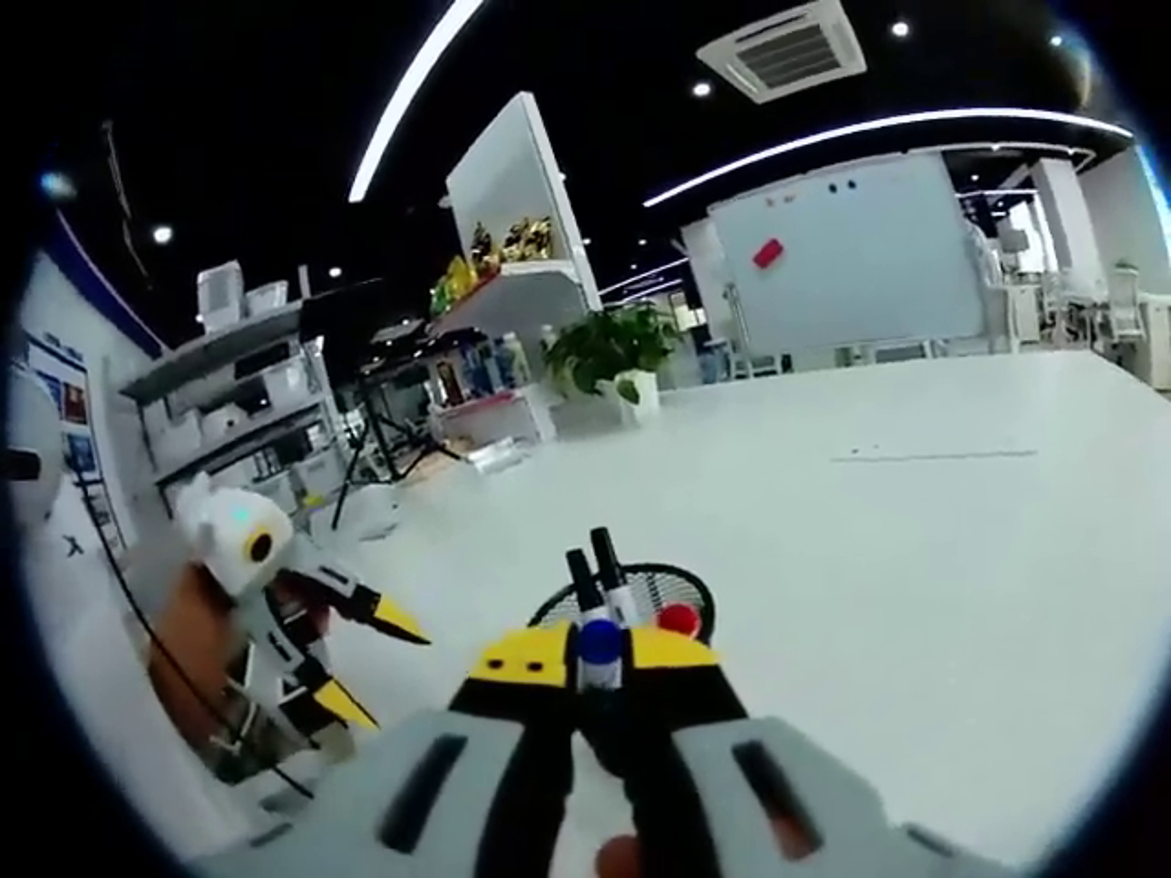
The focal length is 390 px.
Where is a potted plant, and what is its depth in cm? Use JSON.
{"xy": [612, 352], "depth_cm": 90.2}
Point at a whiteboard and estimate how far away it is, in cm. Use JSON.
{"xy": [875, 266], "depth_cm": 89.1}
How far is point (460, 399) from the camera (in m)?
1.470
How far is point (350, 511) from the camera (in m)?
1.008
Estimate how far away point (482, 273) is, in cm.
107.9
